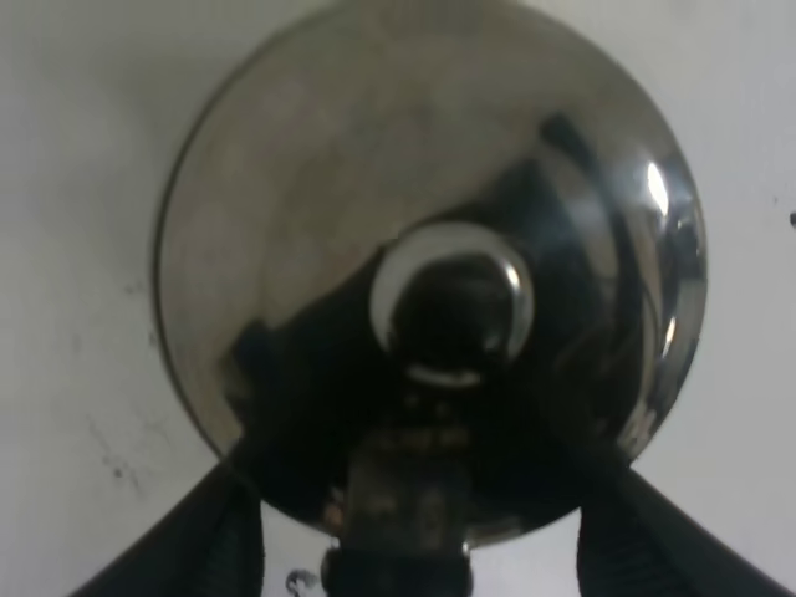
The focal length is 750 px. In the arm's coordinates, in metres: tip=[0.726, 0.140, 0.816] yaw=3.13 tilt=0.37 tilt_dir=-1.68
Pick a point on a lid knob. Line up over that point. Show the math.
Lid knob: pixel (450, 305)
Spot straight below the gripper: (425, 487)
Offset right in the image ≈ 0.001 m
Offset up in the image ≈ 0.031 m
Image right, in the arm's axes = (cos(yaw), sin(yaw)) = (cos(3.13), sin(3.13)) = (-1.000, 0.012)
Image up, in the arm's axes = (-sin(yaw), cos(yaw)) = (-0.012, -1.000)
Move = offset right × image right + offset up × image up = 0.001 × (-1.000, 0.012) + 0.031 × (-0.012, -1.000) = (-0.001, -0.031) m
Goal = tip + move = (0.726, 0.140) + (-0.001, -0.031) = (0.725, 0.109) m
Length of the move = √((-0.001)² + (-0.031)²) = 0.031 m
Lined up to begin with (within 0.02 m)? 0.031 ≥ 0.02, so no
